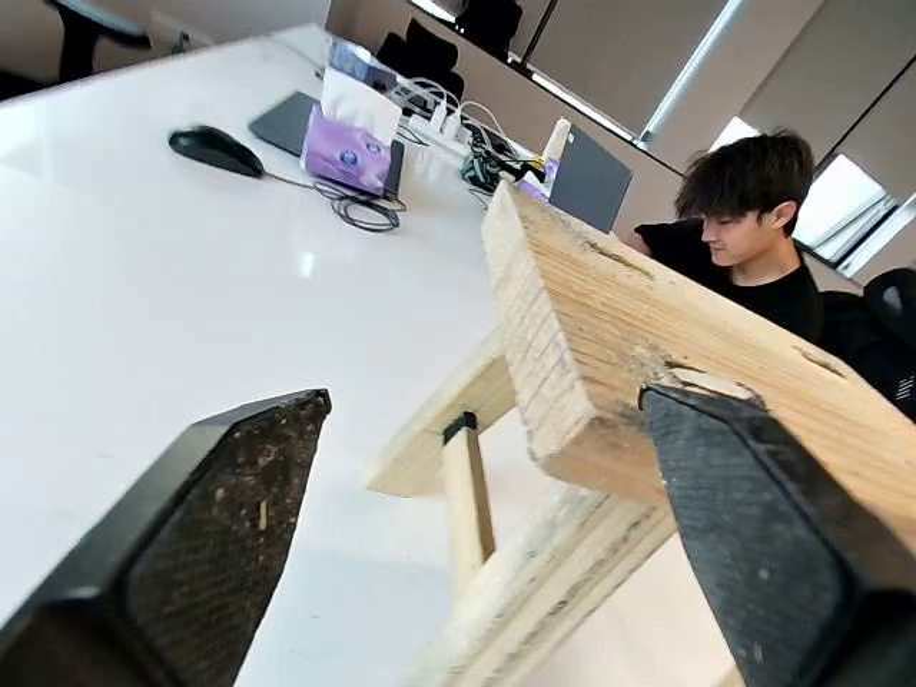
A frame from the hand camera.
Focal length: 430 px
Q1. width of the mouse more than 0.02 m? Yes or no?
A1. Yes

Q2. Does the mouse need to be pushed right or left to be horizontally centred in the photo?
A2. Right

